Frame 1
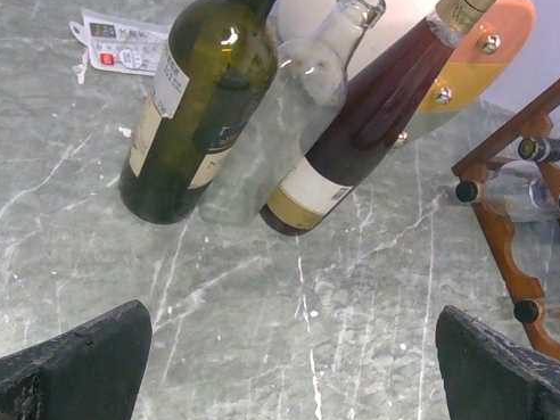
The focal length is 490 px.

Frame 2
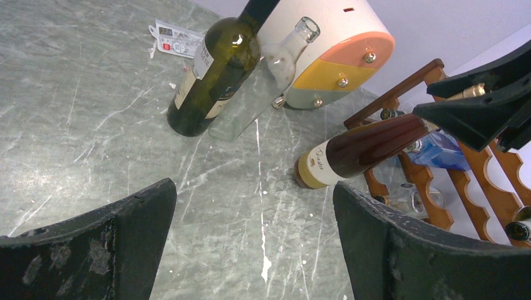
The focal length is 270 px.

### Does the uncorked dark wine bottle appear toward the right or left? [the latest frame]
right

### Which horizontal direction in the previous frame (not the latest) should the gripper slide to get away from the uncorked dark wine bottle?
left

